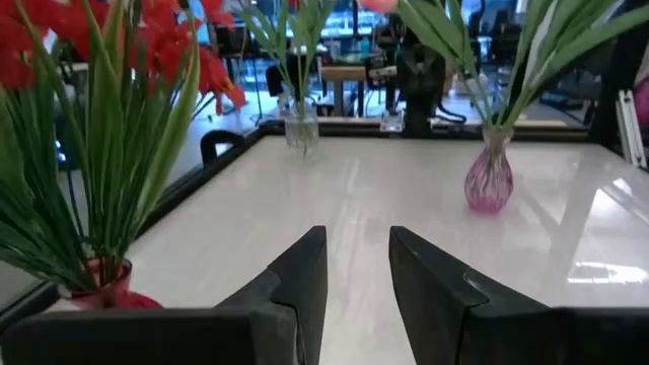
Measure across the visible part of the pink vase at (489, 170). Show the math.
True span ≈ 5.0 cm
Opposite edges: (469, 170), (510, 170)
Span in pixels = 510 - 469 = 41 px
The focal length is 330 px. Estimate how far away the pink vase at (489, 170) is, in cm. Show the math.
Depth = focal length · true span / span in pixels = 330 · 5.0 / 41 = 40.2 cm
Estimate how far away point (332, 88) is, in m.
2.03
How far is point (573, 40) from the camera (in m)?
0.32
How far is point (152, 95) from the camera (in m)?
0.18
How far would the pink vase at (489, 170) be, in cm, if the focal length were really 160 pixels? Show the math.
Depth = focal length · true span / span in pixels = 160 · 5.0 / 41 = 19.5 cm
